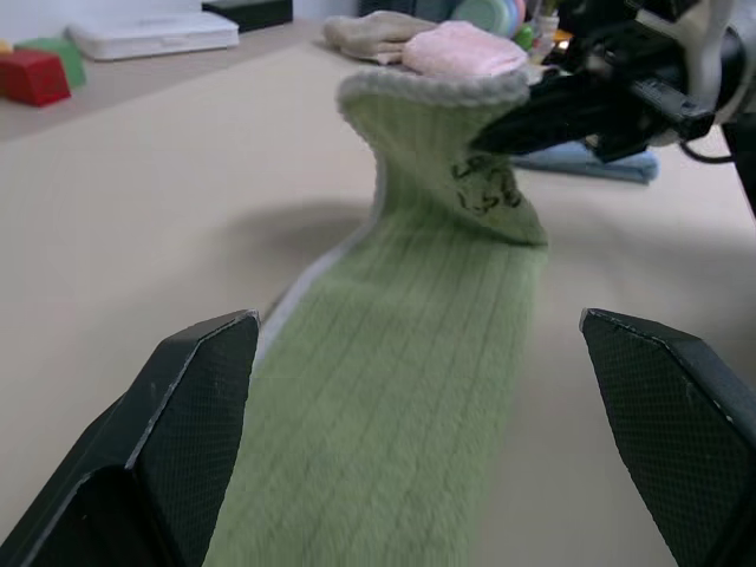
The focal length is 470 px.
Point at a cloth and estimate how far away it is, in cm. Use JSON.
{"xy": [402, 389], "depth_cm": 20.5}
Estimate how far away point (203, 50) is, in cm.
62.3
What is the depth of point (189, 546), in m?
0.065
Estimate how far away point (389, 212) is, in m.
0.315
